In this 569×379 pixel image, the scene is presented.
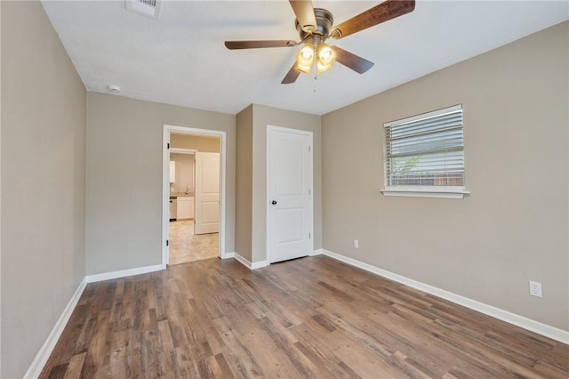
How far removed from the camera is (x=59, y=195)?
2035 mm

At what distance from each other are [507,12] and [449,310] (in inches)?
99.5

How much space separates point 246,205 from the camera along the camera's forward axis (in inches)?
148

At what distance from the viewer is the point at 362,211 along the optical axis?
3.51 metres

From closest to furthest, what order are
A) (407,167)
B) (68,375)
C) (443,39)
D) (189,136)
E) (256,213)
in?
1. (68,375)
2. (443,39)
3. (407,167)
4. (256,213)
5. (189,136)

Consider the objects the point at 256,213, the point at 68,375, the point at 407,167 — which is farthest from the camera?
the point at 256,213

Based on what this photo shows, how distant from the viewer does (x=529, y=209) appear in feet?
6.64

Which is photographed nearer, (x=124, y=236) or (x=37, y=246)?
(x=37, y=246)

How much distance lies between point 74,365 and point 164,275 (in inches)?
65.7

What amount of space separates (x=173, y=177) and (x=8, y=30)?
24.6 feet

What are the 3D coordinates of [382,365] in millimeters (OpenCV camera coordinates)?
(672, 1202, 1652)

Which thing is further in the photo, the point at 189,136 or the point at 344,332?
the point at 189,136

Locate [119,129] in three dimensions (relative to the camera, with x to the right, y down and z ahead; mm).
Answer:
(-2227, -810, 3260)

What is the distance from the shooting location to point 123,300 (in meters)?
2.60

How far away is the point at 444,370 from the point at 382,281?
146 centimetres

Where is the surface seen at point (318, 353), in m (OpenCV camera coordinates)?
(0.25, 1.20, 1.77)

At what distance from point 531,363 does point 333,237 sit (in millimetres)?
2573

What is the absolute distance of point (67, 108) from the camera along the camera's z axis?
2.25 metres

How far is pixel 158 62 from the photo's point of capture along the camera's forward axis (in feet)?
7.89

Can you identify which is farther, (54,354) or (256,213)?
(256,213)

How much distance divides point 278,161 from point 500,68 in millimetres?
2718

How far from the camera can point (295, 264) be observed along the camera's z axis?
373cm

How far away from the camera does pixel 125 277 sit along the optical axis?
10.6ft
